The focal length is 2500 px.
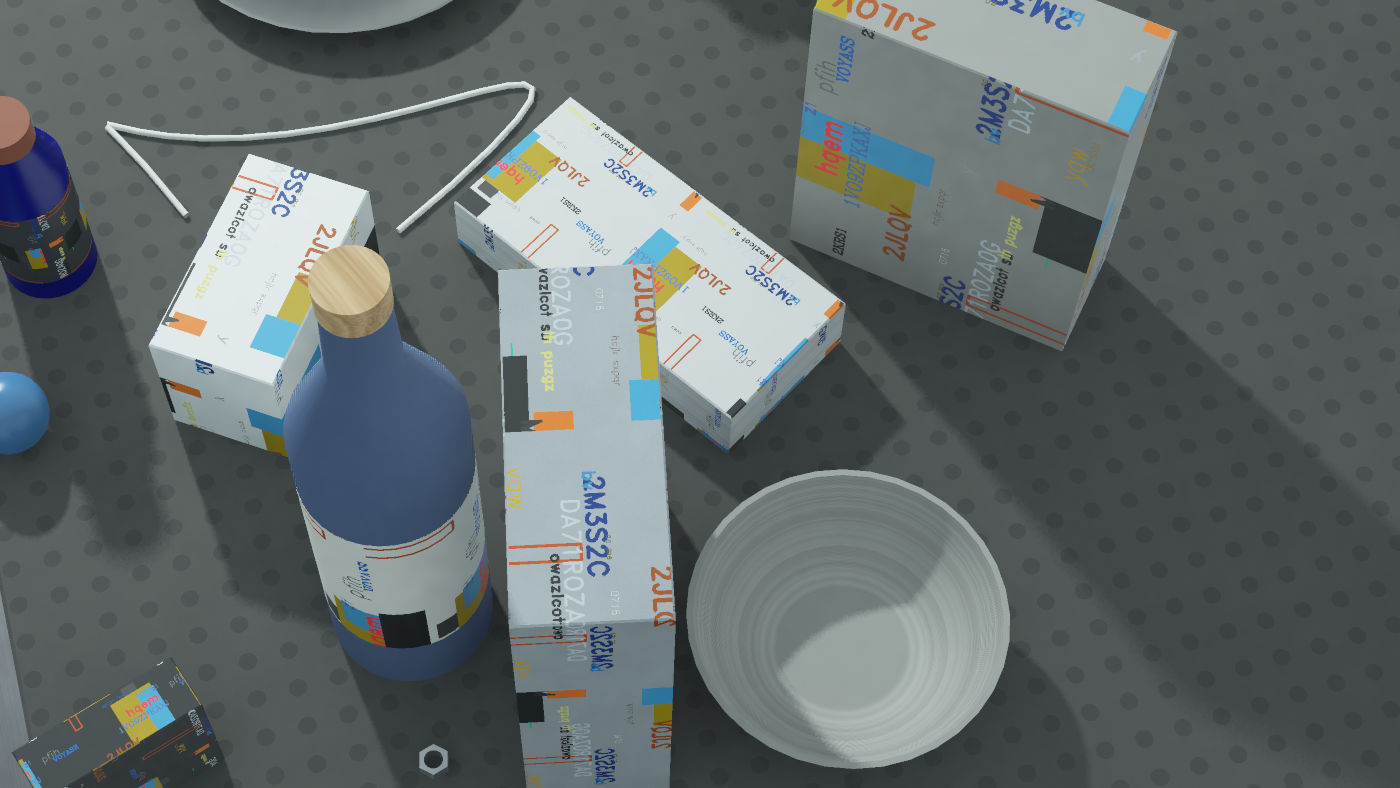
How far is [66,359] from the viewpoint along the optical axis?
1240mm

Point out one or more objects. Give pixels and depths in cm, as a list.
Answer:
- bottle [387,481]: 99.2 cm

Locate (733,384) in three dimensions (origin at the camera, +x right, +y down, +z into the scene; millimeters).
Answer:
(16, -5, 1198)

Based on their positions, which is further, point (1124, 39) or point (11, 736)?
point (11, 736)

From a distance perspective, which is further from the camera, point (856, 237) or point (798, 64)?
point (798, 64)

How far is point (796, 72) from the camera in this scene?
1.33 meters

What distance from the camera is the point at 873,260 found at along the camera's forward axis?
4.145ft

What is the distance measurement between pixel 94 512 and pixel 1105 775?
1.623 feet

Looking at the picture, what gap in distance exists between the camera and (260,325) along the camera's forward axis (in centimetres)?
116.5

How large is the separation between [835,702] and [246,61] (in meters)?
0.47

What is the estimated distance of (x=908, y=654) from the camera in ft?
3.85

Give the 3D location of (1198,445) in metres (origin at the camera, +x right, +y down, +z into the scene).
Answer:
(0.246, 0.025, 1.233)

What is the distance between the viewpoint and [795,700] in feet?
3.80

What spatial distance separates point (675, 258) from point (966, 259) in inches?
5.62

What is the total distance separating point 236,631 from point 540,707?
0.20 meters

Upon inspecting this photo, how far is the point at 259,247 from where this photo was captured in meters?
1.19

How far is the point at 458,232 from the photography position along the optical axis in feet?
4.16

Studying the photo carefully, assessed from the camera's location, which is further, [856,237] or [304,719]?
[856,237]
